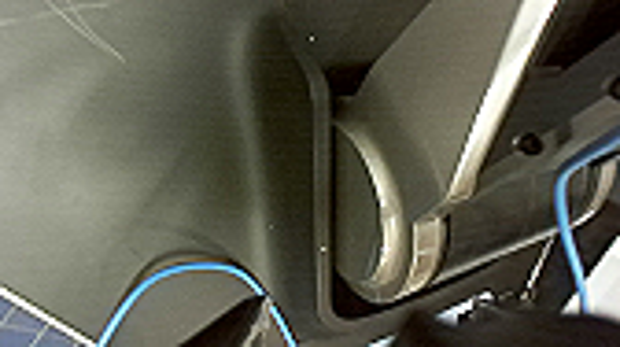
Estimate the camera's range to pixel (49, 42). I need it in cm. about 16 cm
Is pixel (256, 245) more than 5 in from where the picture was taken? yes
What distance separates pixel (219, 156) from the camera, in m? about 0.20 m
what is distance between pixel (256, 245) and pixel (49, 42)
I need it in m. about 0.16 m
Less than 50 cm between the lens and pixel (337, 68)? yes
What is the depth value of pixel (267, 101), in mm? about 195 mm
